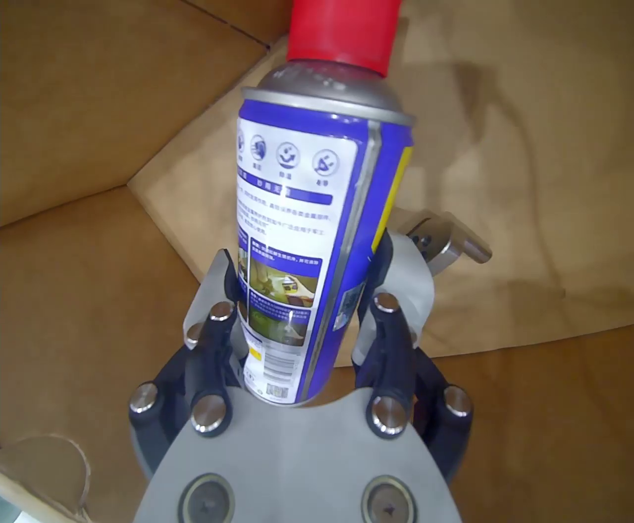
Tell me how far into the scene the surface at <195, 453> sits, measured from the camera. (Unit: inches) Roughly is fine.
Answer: Estimated at 2 in.
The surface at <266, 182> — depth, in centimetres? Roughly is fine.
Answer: The depth is 8 cm.
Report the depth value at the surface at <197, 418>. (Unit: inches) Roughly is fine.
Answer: The depth is 2 in.
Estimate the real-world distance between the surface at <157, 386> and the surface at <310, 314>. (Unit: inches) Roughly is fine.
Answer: They're about 2 in apart.
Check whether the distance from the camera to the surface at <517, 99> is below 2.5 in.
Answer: Nope
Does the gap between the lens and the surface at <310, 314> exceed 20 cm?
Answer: Nope
